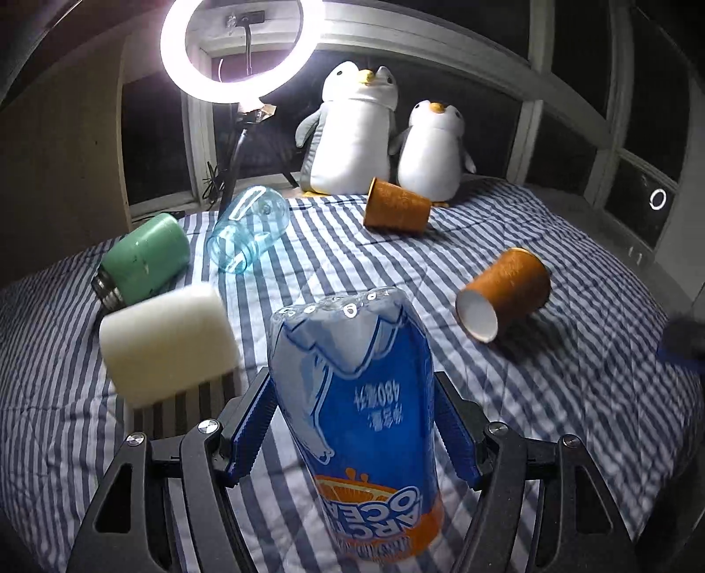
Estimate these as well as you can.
Question: Check the photo: how much farther is the surface at (x=198, y=256) than the white cup located at (x=168, y=340), in millimetres?
Answer: About 170 millimetres.

Question: How far off is the green cup located at (x=146, y=260) from whoever took this picture, in millimetres?
Answer: Depth: 228 millimetres.

Question: What is the depth value of the surface at (x=486, y=466), in millimetres?
Answer: The surface at (x=486, y=466) sits about 64 millimetres away.

